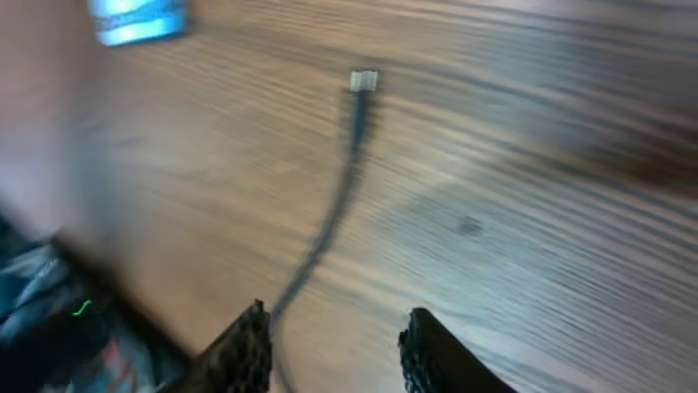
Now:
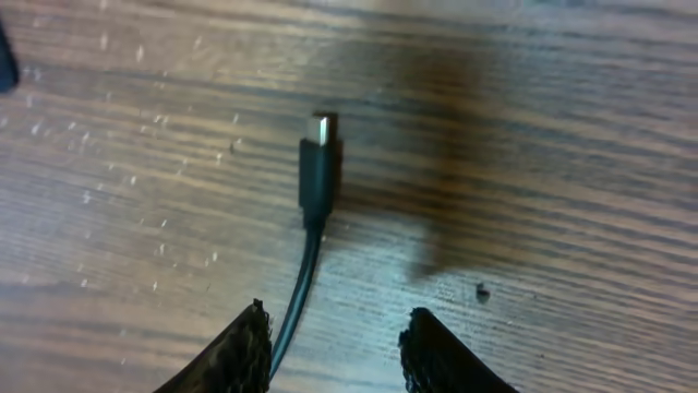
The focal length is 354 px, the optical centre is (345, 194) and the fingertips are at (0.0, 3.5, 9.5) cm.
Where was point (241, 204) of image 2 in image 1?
[311, 131]
